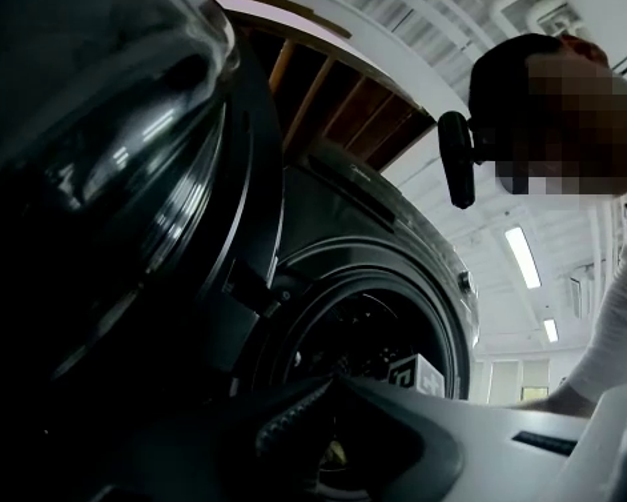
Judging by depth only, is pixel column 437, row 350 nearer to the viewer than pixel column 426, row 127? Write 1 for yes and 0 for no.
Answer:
1
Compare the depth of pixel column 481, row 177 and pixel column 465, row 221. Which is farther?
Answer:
Pixel column 465, row 221
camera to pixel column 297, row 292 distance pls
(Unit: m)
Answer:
0.24 meters
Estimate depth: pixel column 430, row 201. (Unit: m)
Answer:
2.21 meters
